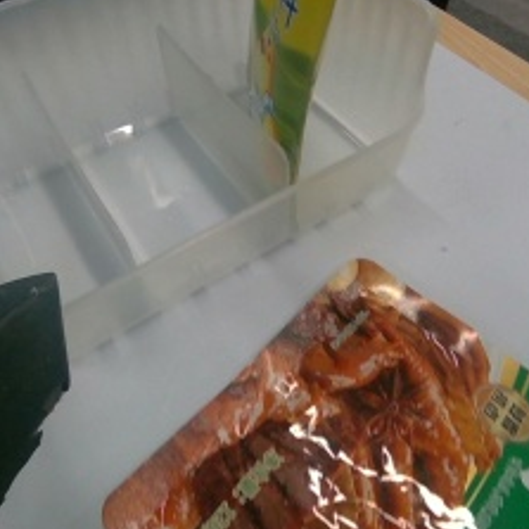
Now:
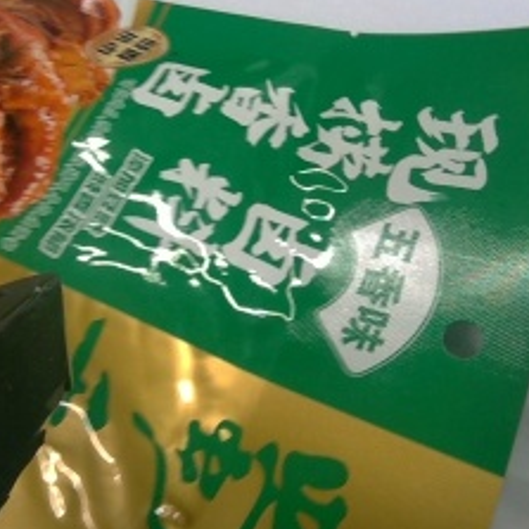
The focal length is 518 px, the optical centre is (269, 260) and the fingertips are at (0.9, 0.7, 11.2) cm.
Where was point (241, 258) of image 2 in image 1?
out of view
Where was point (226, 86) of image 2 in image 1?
out of view
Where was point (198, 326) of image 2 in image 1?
out of view
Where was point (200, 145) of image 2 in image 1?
out of view
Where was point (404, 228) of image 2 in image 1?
out of view
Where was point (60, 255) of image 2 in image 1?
out of view
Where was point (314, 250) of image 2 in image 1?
out of view
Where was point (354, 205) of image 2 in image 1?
out of view
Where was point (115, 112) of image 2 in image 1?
[507, 489]
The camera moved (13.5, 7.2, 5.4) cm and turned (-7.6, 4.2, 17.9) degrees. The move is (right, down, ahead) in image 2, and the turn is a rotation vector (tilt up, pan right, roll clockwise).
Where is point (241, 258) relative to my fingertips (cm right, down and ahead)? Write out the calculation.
Match in image 1: out of view, so can't triangulate
Depth ≈ 12.5 cm
Right of the camera = (x − centre x) × depth / focal length = (241 − 269) × 12.5 / 518 = -0.7 cm
Down from the camera = (y − centre y) × depth / focal length = (258 − 260) × 12.5 / 518 = 0.0 cm
From the fingertips = (right, down, depth) − fingertips = (-0.7, 0.0, 12.5) − (0.9, 0.7, 11.2) = (-1.6, -0.7, 1.3) cm
Between the fingers? maybe
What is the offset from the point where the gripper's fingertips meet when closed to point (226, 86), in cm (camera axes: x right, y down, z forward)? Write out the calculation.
Match in image 1: out of view, so can't triangulate
Depth ≈ 15.0 cm
Right of the camera = (x − centre x) × depth / focal length = (226 − 269) × 15.0 / 518 = -1.2 cm
Down from the camera = (y − centre y) × depth / focal length = (86 − 260) × 15.0 / 518 = -5.0 cm
From the fingertips = (right, down, depth) − fingertips = (-1.2, -5.0, 15.0) − (0.9, 0.7, 11.2) = (-2.1, -5.7, 3.8) cm
Between the fingers? no
